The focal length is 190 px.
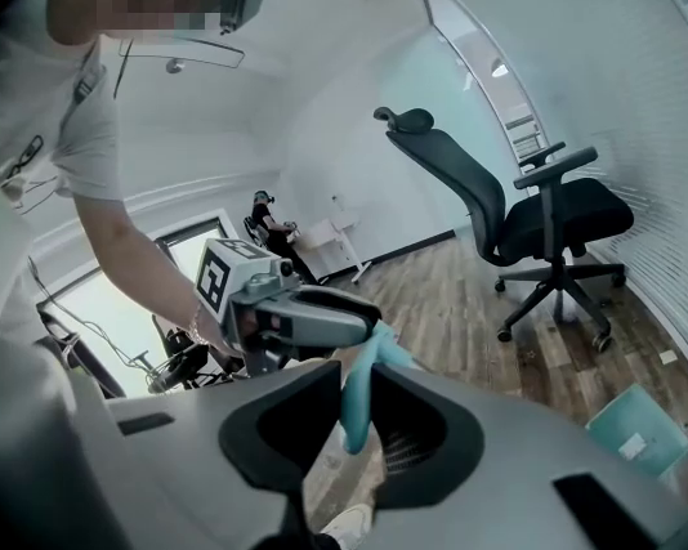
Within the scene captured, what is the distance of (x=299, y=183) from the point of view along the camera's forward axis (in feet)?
9.29

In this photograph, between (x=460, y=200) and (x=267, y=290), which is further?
(x=460, y=200)

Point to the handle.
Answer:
(358,398)

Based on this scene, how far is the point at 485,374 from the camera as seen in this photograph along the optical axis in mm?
590

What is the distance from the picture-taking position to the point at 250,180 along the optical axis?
2.67 m

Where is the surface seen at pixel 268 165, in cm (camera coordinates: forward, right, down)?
(297.6, -131.4, -184.9)

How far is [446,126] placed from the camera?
157.0 centimetres

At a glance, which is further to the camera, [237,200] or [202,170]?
[237,200]

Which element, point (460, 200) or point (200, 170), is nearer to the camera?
point (460, 200)

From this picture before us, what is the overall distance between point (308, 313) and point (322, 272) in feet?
11.03

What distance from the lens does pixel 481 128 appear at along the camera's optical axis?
1.40 metres

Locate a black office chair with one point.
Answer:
(549, 223)

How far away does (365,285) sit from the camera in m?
2.30

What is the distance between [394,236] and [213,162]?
2844 mm

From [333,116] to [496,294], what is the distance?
2.68 m

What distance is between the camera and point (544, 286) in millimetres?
560

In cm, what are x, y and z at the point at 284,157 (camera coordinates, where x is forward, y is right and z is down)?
(275.8, -97.6, -184.0)

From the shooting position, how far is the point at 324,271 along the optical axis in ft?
11.38

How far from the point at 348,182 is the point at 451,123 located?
56.63 inches
